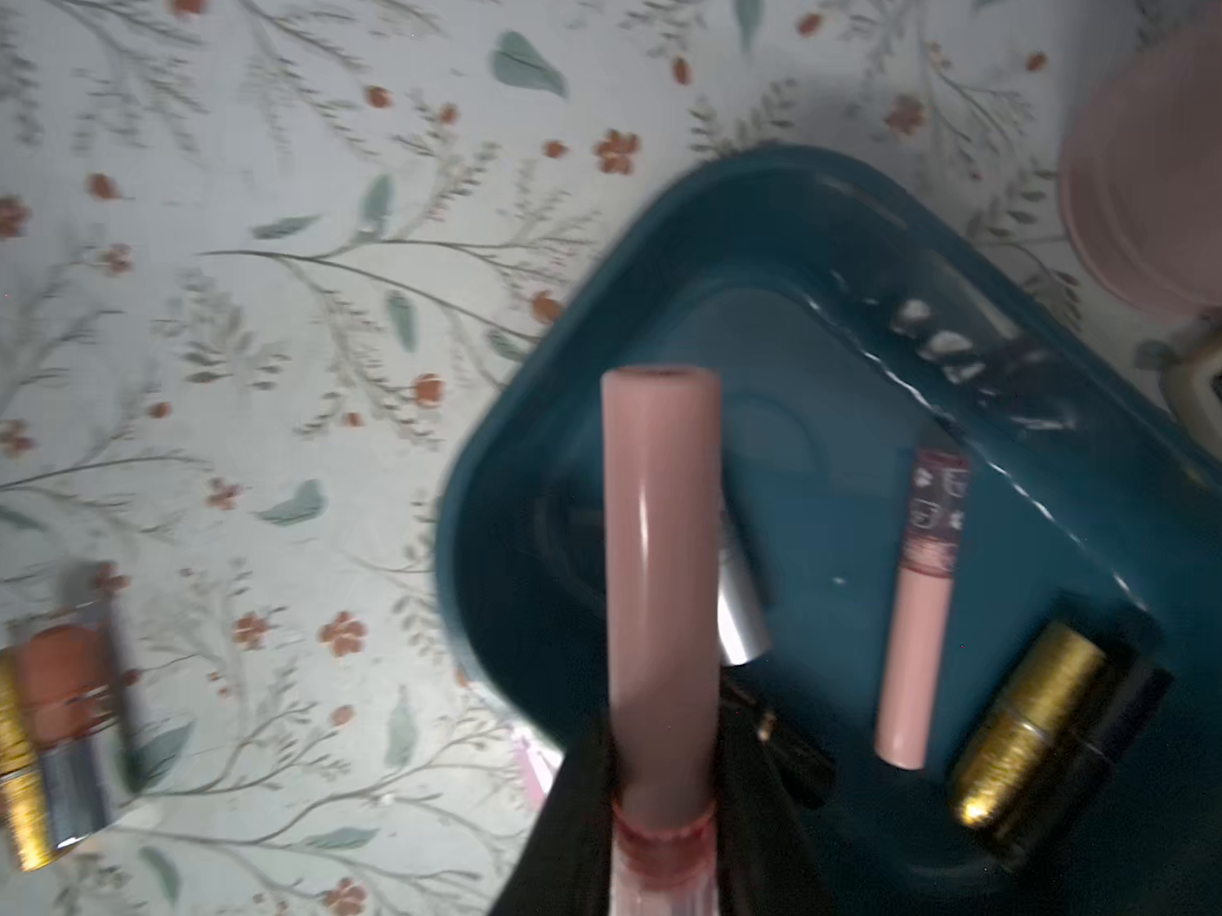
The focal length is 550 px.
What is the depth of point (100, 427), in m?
0.211
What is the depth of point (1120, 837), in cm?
18.5
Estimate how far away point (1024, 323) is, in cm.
13.8
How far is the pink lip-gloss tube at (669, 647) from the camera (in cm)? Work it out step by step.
Physical size ≈ 1.6 cm
Opposite edges: (607, 648), (719, 647)
Apparent size = √((719 - 607)² + (648 - 647)²) = 112 px
Depth = focal length · physical size / apparent size = 550 · 1.6 / 112 = 7.9 cm
